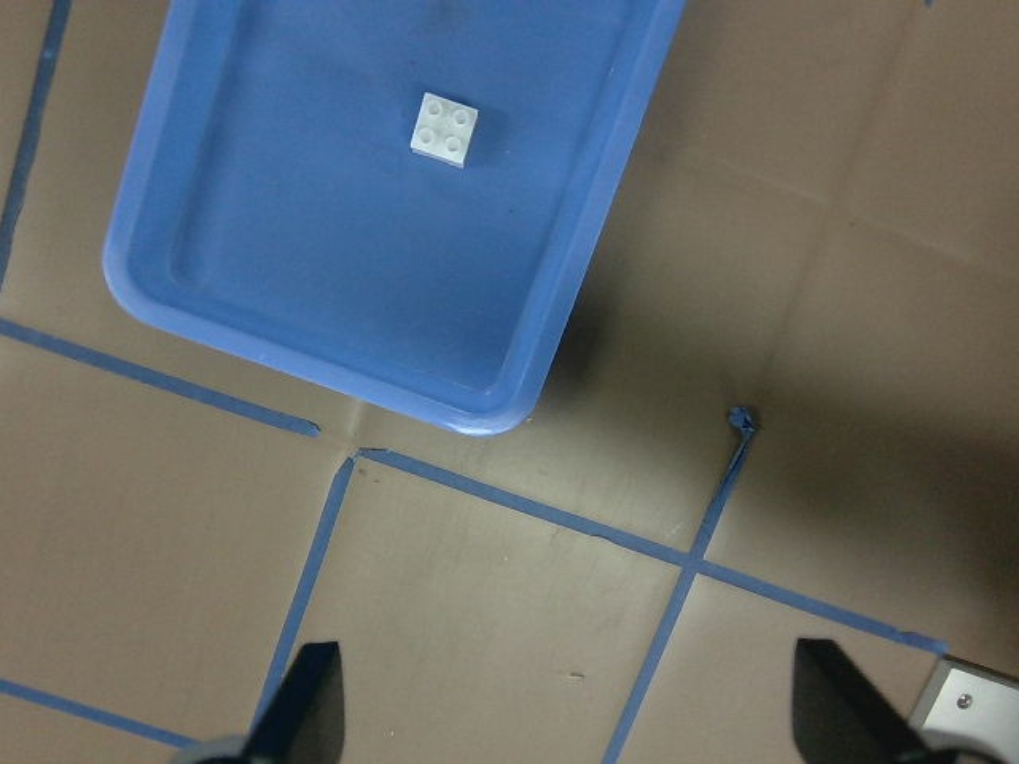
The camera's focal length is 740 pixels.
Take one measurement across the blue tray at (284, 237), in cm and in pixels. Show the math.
Real span ≈ 26.3 cm
Edge pixels: (153, 72), (601, 227)
Span in pixels = √((601 - 153)² + (227 - 72)²) = 474 px
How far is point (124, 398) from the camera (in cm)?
48.3
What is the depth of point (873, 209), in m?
0.467
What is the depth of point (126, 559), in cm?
50.0
